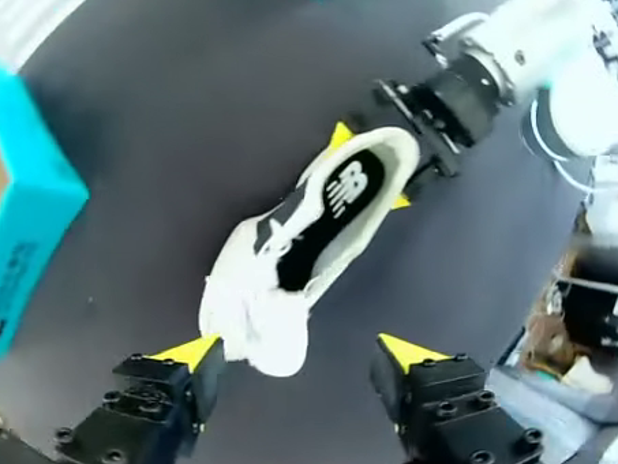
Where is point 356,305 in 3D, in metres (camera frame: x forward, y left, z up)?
(0.350, -0.060, -0.091)

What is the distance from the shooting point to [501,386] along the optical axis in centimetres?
58.8

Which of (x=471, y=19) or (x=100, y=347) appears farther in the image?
(x=100, y=347)

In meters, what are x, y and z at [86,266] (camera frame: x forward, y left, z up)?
(0.289, 0.285, -0.046)

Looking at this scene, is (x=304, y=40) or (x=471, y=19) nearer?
(x=471, y=19)

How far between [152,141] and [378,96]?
266mm

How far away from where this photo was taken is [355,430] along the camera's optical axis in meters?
0.358

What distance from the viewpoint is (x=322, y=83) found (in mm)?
334

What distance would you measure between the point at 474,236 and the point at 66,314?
0.597 m

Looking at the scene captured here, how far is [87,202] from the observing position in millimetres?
287

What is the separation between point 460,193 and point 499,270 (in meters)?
0.151

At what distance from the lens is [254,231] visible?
289 millimetres

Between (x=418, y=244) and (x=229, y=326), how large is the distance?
25.3cm

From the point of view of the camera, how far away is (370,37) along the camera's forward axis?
344 mm

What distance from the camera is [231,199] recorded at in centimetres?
32.1

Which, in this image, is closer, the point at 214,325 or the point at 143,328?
the point at 214,325

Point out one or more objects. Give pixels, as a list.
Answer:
- dark insole [326, 214]

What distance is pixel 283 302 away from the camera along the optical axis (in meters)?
0.241
